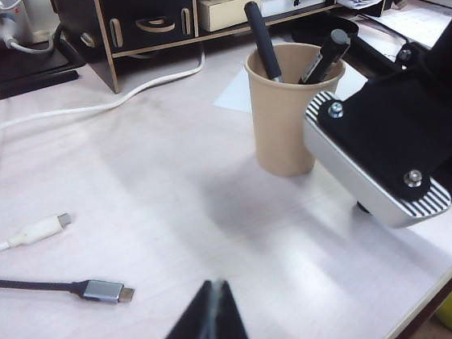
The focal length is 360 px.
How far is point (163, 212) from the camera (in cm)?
27.5
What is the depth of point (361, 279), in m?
0.234
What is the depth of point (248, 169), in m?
0.316
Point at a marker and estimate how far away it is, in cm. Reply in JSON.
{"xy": [337, 44], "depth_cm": 22.9}
